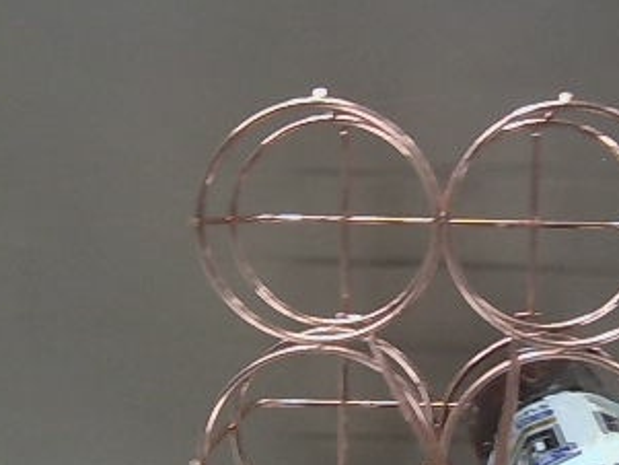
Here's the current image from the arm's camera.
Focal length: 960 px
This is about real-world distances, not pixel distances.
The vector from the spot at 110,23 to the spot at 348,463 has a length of 25 centimeters.
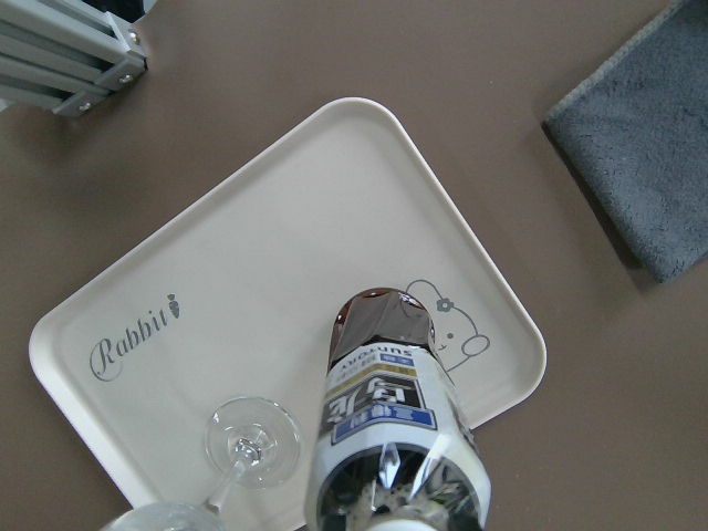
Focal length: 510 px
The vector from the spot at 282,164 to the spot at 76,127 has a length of 14 centimeters.
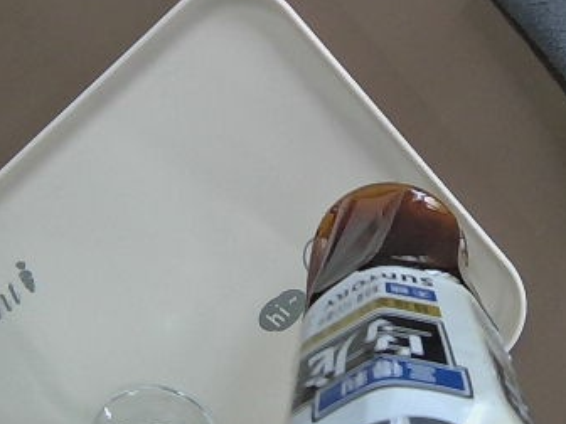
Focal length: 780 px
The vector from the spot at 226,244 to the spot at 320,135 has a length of 7 centimeters.
